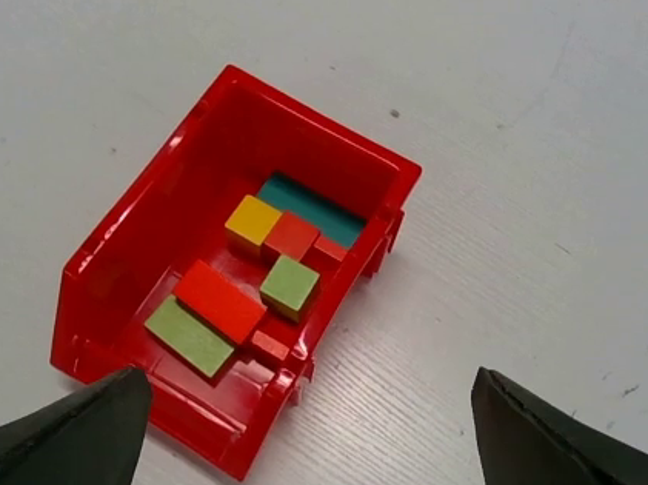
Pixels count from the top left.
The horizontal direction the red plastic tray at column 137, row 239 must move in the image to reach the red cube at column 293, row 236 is right.
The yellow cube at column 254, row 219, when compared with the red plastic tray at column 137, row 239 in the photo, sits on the right.
